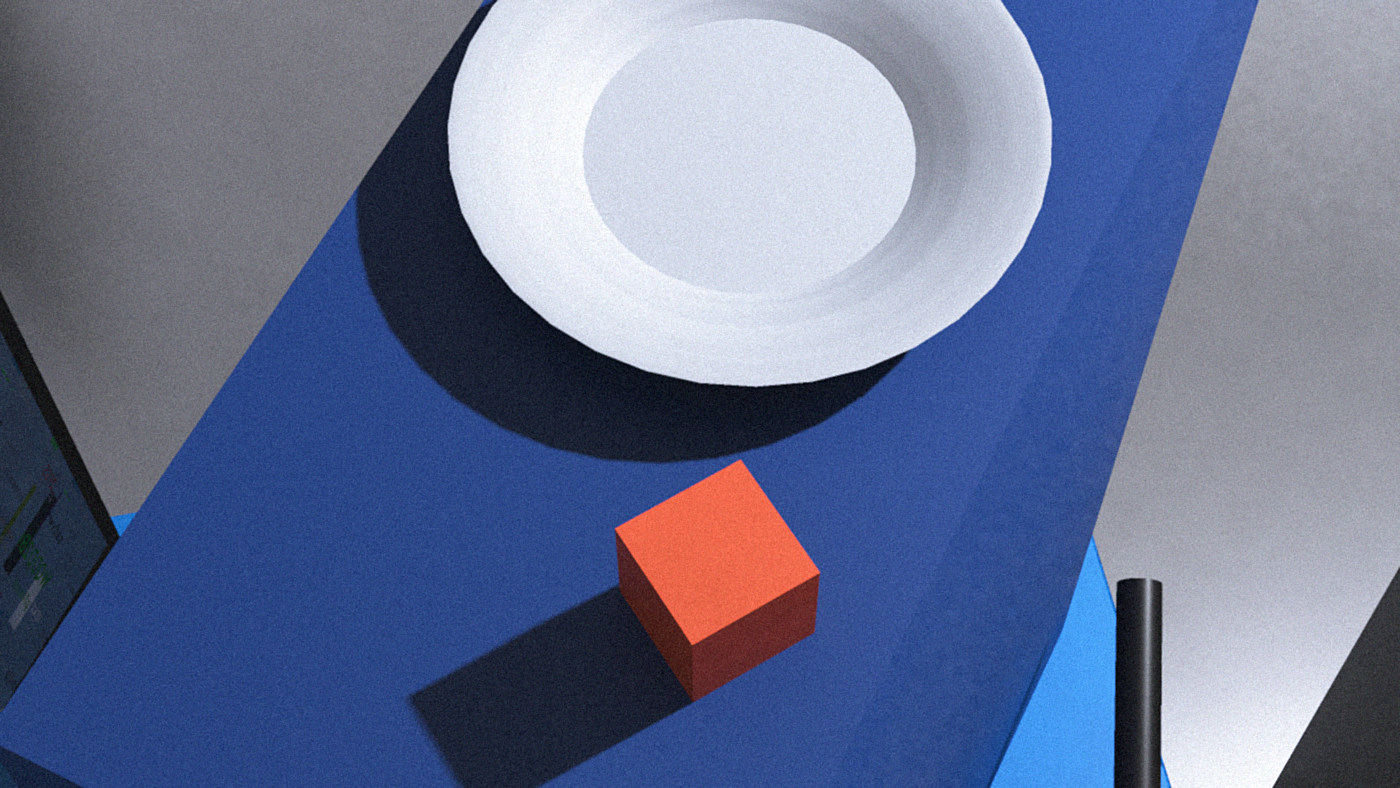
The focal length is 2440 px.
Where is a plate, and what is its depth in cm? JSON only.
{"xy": [750, 174], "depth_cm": 64.9}
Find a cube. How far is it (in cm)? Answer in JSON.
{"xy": [717, 580], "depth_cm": 55.8}
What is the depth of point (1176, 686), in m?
2.25
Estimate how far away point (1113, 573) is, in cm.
230.2
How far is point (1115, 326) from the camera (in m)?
0.81
